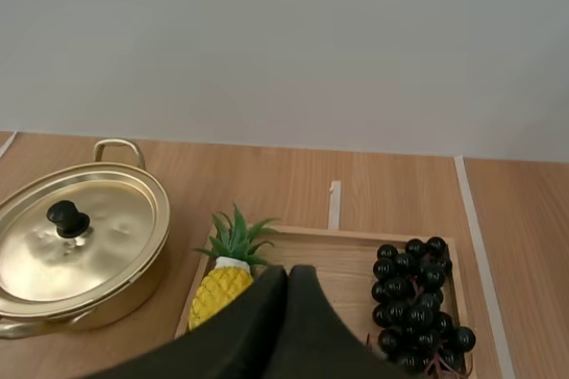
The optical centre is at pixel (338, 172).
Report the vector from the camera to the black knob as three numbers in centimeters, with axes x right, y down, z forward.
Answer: (-23.3, 4.3, 34.8)
